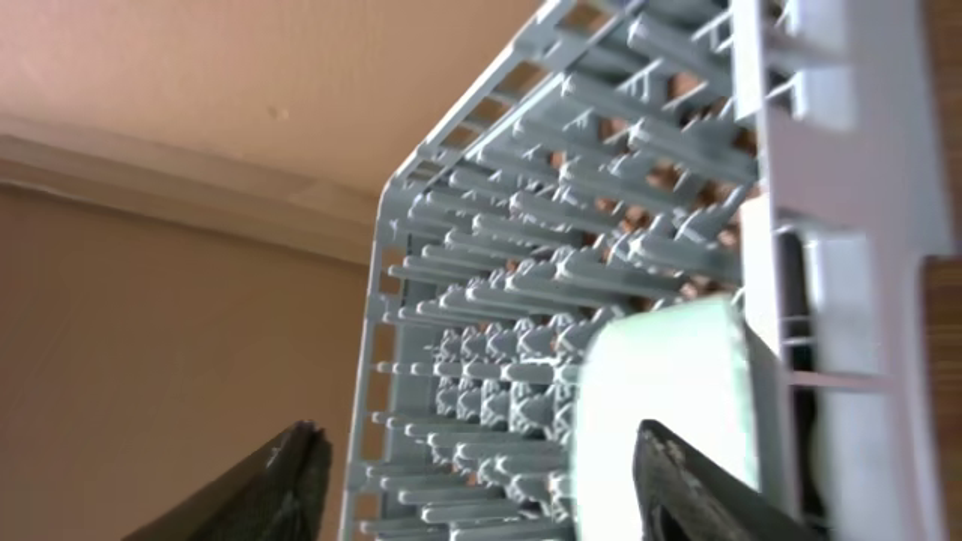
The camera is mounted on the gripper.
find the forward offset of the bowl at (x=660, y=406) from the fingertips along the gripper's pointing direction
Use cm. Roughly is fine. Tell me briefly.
4 cm.

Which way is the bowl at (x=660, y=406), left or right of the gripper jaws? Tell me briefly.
The answer is right.

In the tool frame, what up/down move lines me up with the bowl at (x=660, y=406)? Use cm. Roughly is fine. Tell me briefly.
Move the gripper 3 cm down.

